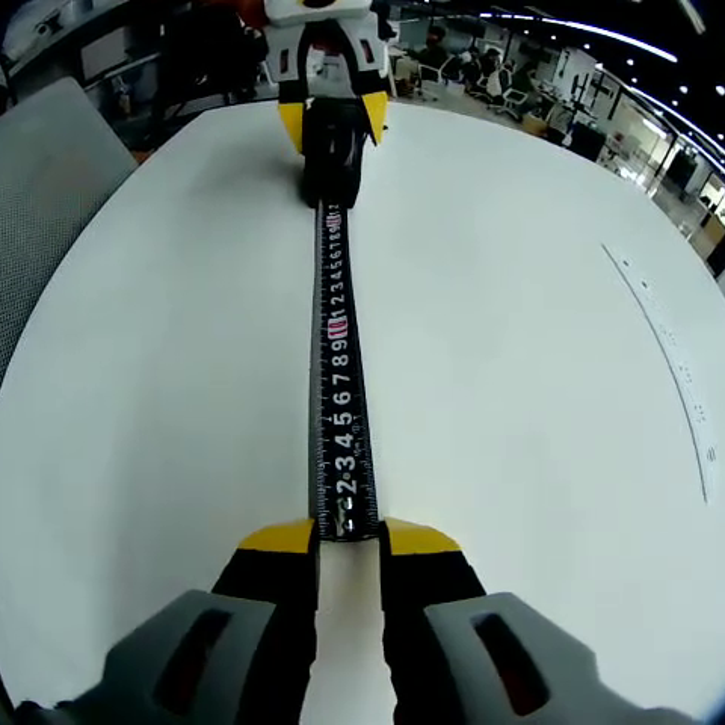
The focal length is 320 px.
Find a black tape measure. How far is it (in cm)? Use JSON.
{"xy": [348, 514], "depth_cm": 11.4}
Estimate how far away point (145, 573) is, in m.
0.11
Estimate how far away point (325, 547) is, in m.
0.12
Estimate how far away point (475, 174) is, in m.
0.30
